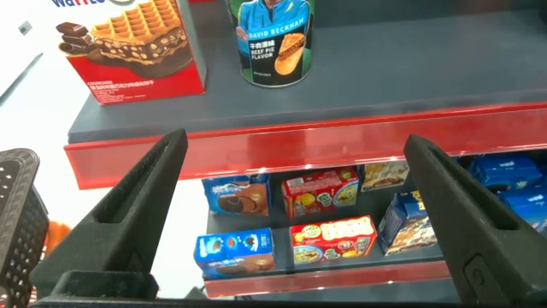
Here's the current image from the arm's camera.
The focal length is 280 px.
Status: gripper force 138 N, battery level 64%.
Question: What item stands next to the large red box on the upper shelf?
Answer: A dark cylindrical can.

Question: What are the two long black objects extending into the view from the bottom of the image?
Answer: They are the fingers of a gripper.

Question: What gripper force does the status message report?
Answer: 138 N.

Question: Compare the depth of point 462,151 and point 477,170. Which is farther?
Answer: point 477,170

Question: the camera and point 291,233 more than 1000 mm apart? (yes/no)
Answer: No

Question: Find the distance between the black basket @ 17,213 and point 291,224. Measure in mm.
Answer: 460

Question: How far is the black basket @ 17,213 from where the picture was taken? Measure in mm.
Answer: 244

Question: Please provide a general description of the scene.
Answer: The photo shows dark shelves with red front edges, stocked with packaged food. Several small blue and red boxes sit on the lower shelf, while larger packaging is visible above. A dark perforated object appears at the left edge against a bright white background.

